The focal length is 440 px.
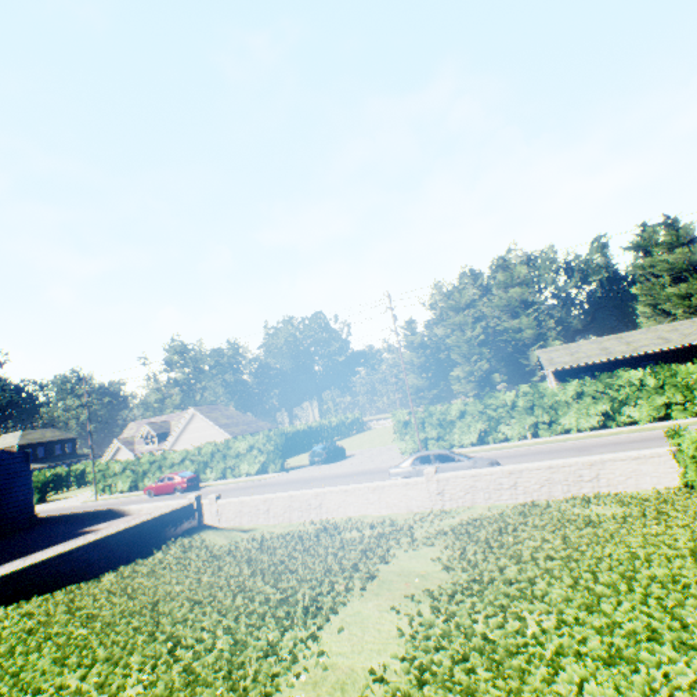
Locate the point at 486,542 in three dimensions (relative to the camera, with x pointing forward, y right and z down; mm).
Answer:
(10387, 3096, 4473)

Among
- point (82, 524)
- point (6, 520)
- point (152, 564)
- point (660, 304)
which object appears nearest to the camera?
point (152, 564)

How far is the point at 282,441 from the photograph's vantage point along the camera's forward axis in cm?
3813

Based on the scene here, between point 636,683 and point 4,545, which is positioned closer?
point 636,683

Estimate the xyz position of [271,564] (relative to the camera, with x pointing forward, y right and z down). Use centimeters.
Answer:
(1081, -193, 534)

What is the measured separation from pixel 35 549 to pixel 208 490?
66.5 ft

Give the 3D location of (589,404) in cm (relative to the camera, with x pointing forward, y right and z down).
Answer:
(2938, 1528, 366)

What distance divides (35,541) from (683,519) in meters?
20.1

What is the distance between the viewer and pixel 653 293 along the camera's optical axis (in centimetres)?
8173

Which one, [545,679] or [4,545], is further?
[4,545]

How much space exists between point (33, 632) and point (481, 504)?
1334cm

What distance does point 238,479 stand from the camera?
3699 centimetres

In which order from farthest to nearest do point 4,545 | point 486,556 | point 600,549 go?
point 4,545 → point 486,556 → point 600,549

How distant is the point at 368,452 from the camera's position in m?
40.6

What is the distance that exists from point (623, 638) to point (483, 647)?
1510 millimetres

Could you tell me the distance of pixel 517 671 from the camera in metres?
4.71

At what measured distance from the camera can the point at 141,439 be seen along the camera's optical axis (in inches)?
2246

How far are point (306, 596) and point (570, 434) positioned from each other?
85.3ft

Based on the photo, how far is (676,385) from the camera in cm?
2795

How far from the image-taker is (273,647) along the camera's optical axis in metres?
5.77

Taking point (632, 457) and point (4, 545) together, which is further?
point (4, 545)

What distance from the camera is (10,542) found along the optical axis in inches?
650

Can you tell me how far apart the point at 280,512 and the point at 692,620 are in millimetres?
15422
